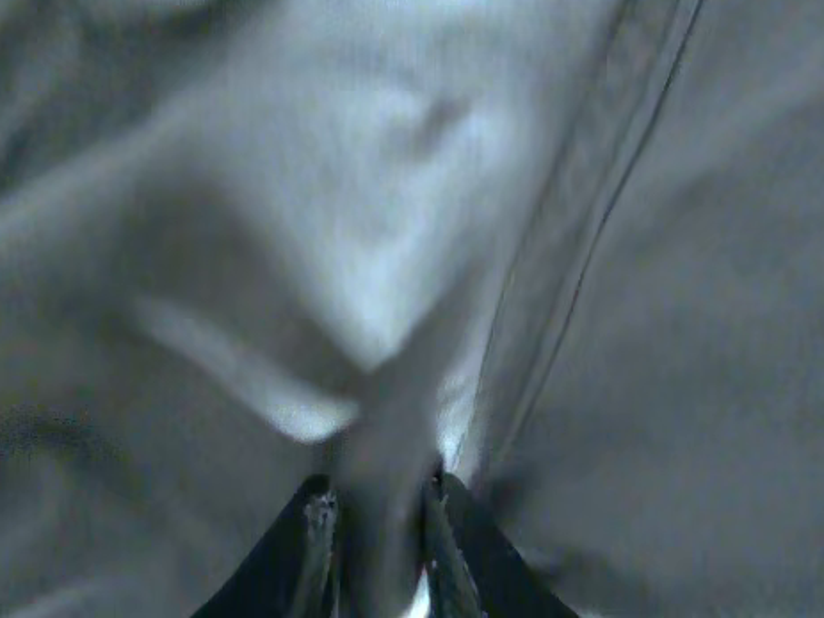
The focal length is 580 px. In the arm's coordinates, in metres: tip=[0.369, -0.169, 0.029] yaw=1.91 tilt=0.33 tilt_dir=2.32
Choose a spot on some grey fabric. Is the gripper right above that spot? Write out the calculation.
Grey fabric: pixel (266, 232)
Going straight down, the gripper lands at: (347, 438)
Error right in the image ≈ -0.012 m
Error up in the image ≈ 0.039 m
Image right, in the arm's axes = (cos(yaw), sin(yaw)) = (cos(1.91), sin(1.91)) = (-0.333, 0.943)
Image up, in the arm's axes = (-sin(yaw), cos(yaw)) = (-0.943, -0.333)
Move = error right · image right + error up · image up = -0.012 · (-0.333, 0.943) + 0.039 · (-0.943, -0.333) = (-0.033, -0.024) m
New position = tip + move = (0.369, -0.169) + (-0.033, -0.024) = (0.336, -0.193) m
Distance to move = √((-0.033)² + (-0.024)²) = 0.041 m
Lined up (within 0.02 m)? 0.041 ≥ 0.02, so no
